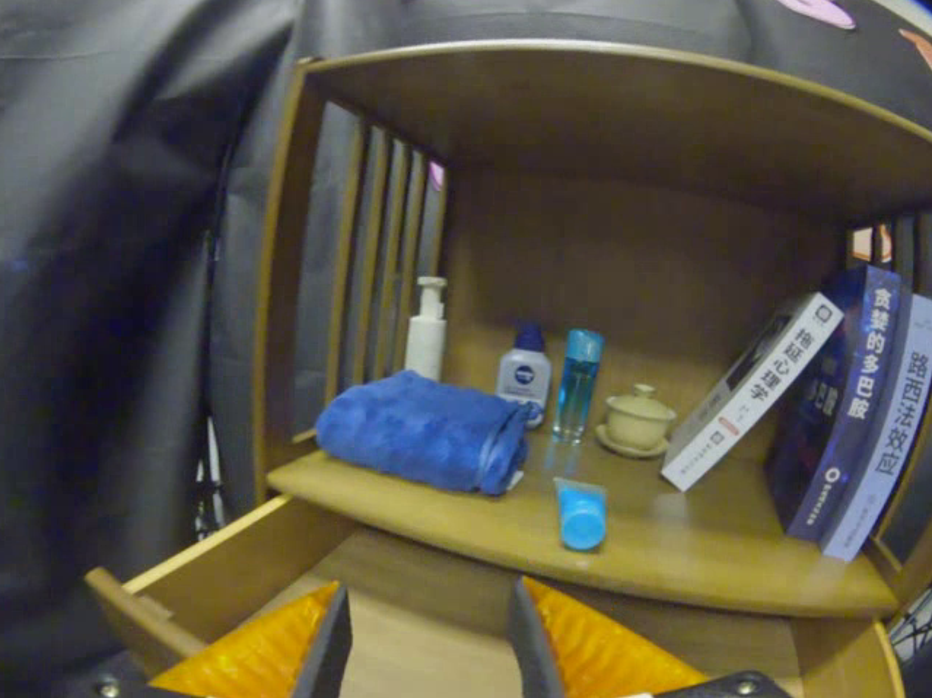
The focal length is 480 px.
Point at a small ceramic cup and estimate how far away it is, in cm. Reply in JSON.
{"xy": [641, 420], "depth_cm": 48.7}
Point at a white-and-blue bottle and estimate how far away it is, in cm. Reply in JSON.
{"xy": [524, 372], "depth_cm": 57.1}
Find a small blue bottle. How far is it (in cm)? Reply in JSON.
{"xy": [582, 343], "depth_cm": 51.5}
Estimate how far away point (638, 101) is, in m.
0.278
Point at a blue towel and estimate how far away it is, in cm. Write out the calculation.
Pixel: (428, 430)
Edges: (332, 403), (524, 458)
Span in pixels = sqrt((524 - 332)**2 + (458 - 403)**2) = 200 px
True span ~ 17.4 cm
Depth = focal length * true span / span in pixels = 480 * 17.4 / 200 = 41.8 cm
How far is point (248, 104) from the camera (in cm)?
62.8
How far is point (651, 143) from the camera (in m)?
0.363
